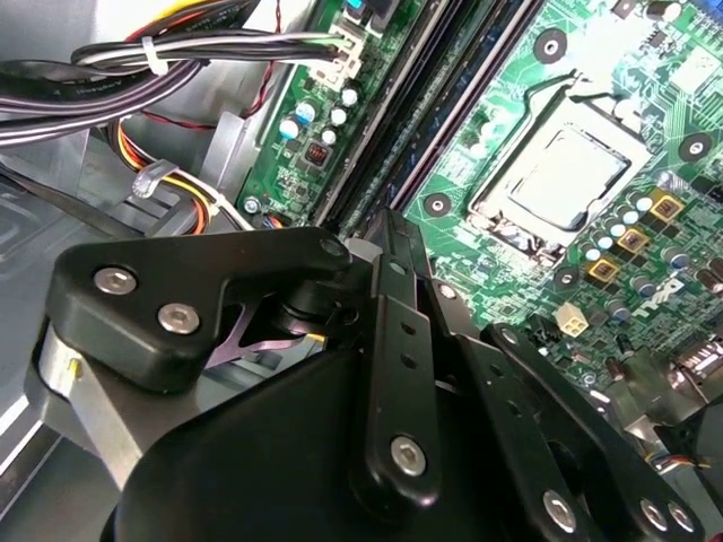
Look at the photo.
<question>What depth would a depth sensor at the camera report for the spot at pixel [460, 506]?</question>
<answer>~0.068 m</answer>
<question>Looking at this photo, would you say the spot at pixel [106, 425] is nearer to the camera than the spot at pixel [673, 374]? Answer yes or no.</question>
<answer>Yes</answer>
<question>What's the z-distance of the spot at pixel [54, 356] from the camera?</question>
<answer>~0.075 m</answer>
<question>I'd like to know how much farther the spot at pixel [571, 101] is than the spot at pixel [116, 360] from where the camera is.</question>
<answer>~0.102 m</answer>
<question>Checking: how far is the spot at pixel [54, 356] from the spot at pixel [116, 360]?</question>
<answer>~0.015 m</answer>
